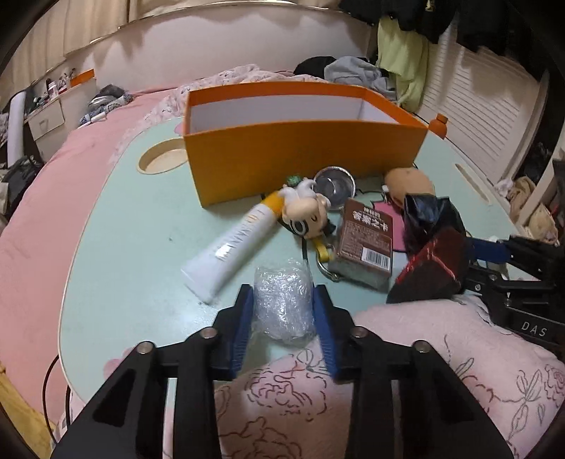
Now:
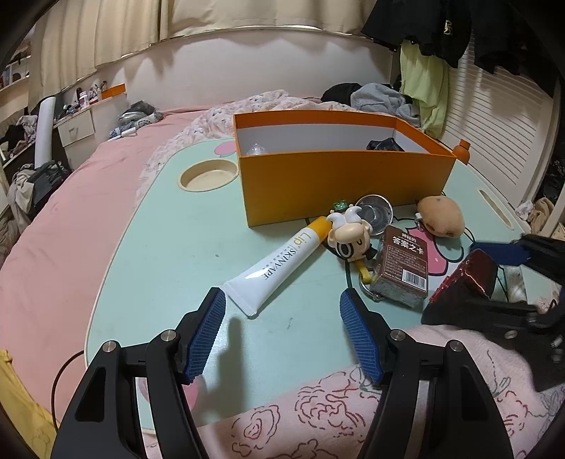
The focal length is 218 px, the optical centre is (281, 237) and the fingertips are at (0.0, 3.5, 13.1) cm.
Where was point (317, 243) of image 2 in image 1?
[272, 220]
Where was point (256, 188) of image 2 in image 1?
[207, 166]
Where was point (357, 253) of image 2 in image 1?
[313, 230]
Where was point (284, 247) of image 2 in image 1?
[237, 227]
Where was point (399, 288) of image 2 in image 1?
[359, 268]
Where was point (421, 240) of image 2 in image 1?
[386, 215]
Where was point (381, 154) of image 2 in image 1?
[345, 125]
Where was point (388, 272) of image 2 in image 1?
[346, 251]
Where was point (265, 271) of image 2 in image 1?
[217, 253]
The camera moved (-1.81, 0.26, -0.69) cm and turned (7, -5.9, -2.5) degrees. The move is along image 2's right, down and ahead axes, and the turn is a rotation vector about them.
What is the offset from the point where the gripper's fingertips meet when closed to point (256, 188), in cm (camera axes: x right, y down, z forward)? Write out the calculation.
Same point in image 1: (207, 166)
Lens distortion: too large to triangulate
Depth: about 15.8 cm
Right of the camera = (x - centre x) * depth / focal length = (256 - 281) * 15.8 / 218 = -1.8 cm
Down from the camera = (y - centre y) * depth / focal length = (188 - 237) * 15.8 / 218 = -3.6 cm
Offset = (right, down, depth) - fingertips = (-1.8, -3.6, 15.8) - (0.0, 3.5, 13.1) = (-1.8, -7.1, 2.7) cm
If I closed now, would that point be between the fingertips? no
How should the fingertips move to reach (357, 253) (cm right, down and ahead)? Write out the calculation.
Same point in image 1: (313, 230)
Lens distortion: too large to triangulate
Depth: about 15.1 cm
Right of the camera: about 5.5 cm
Down from the camera: about 1.2 cm
Offset = (right, down, depth) - fingertips = (5.5, 1.2, 15.1) - (0.0, 3.5, 13.1) = (5.5, -2.3, 2.0) cm
If I closed now, would that point be between the fingertips? no
